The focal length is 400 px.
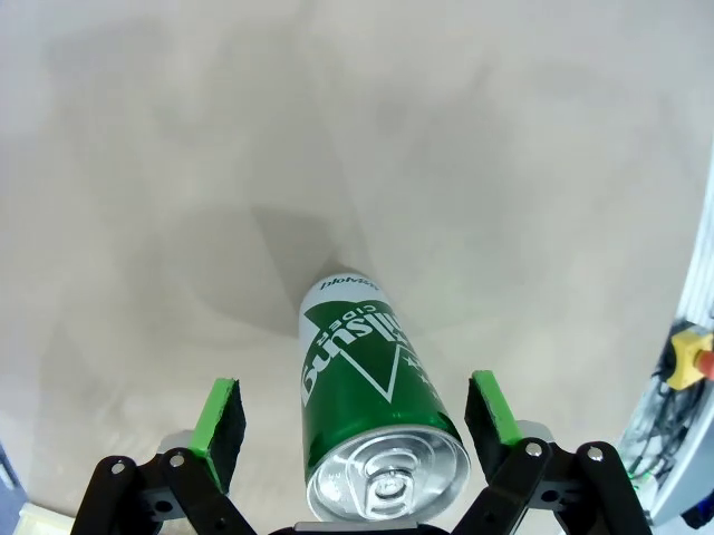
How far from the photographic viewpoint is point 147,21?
0.161 meters

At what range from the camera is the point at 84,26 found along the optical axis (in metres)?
0.154

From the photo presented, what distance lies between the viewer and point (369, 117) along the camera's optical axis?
19.7 cm

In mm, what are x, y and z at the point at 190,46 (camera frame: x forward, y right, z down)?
(171, -84, -116)

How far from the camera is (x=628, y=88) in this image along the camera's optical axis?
0.207m

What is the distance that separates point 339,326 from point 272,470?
0.172 metres

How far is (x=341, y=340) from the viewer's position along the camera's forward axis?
0.151 meters

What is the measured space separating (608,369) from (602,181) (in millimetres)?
161

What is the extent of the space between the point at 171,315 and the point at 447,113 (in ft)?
0.631

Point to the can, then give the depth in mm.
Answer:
(370, 416), 110 mm

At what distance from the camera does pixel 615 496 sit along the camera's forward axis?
0.070 metres

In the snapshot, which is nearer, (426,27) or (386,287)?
(426,27)

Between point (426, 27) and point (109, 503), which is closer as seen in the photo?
point (109, 503)

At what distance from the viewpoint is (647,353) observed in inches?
11.47

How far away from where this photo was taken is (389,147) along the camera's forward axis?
204 millimetres

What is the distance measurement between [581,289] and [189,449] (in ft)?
0.854

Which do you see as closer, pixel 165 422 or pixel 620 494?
pixel 620 494

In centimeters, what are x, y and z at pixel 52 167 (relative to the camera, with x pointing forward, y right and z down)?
(17.8, -17.2, -6.1)
